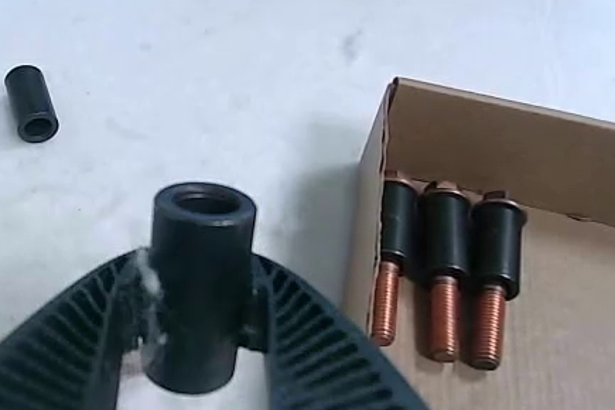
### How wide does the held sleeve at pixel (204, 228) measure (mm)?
~22 mm

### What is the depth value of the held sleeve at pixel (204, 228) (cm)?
~12.0 cm

